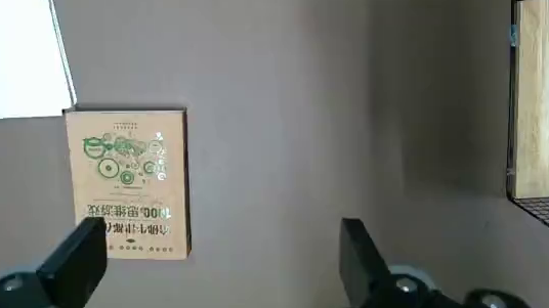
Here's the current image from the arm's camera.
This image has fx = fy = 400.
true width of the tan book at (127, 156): 176 millimeters
